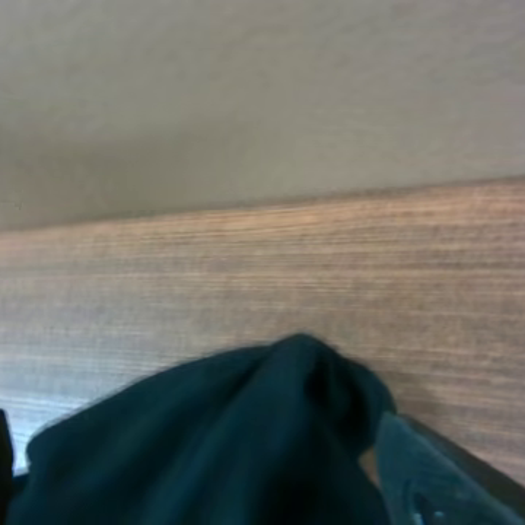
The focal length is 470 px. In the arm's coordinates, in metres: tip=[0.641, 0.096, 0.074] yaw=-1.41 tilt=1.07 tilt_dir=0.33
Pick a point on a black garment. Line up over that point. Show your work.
Black garment: pixel (228, 444)
Going straight down, the gripper lands at: (270, 492)
Error right in the image: about -0.014 m
Error up in the image: about 0.016 m
Image right, in the arm's axes = (cos(yaw), sin(yaw)) = (cos(-1.41), sin(-1.41)) = (0.160, -0.987)
Image up, in the arm's axes = (-sin(yaw), cos(yaw)) = (0.987, 0.160)
Move = error right * image right + error up * image up = -0.014 * (0.160, -0.987) + 0.016 * (0.987, 0.160) = (0.014, 0.016) m
Target = tip + move = (0.641, 0.096) + (0.014, 0.016) = (0.655, 0.112) m
Length of the move = sqrt(0.014^2 + 0.016^2) = 0.021 m
Lined up before moving (within 0.02 m)? 0.021 >= 0.02, so no
